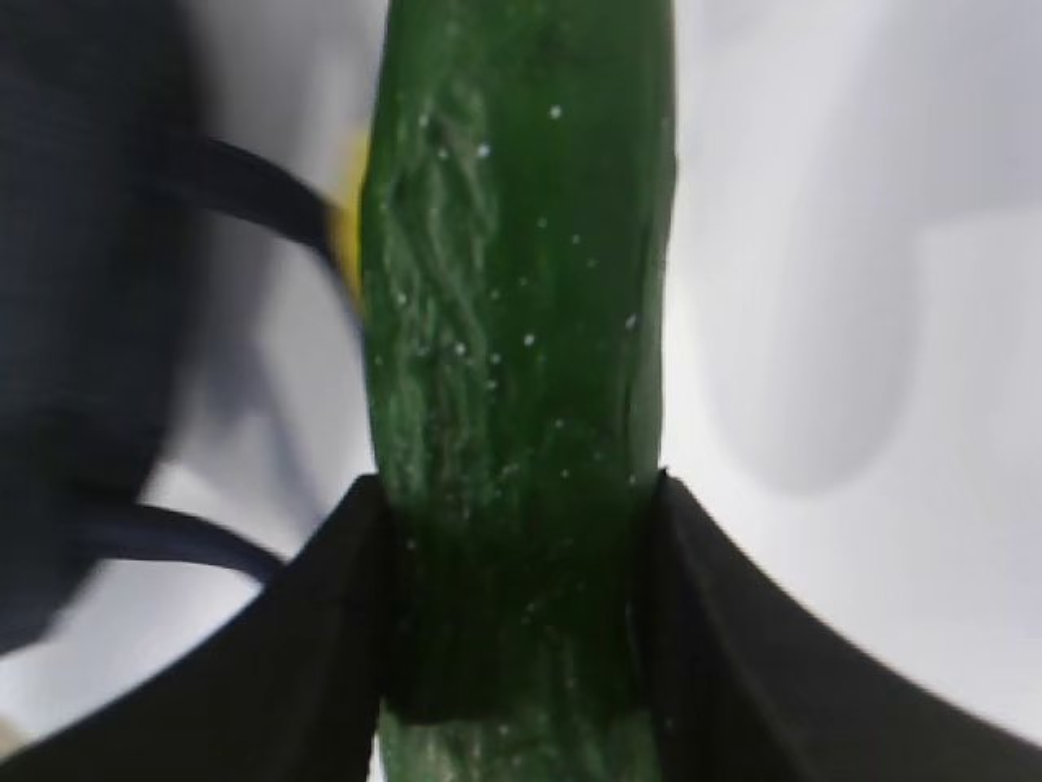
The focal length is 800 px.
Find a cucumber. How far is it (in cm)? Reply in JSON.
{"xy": [515, 210], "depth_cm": 9.0}
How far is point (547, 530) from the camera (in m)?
0.096
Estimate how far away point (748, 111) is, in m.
0.179
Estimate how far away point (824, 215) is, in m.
0.176
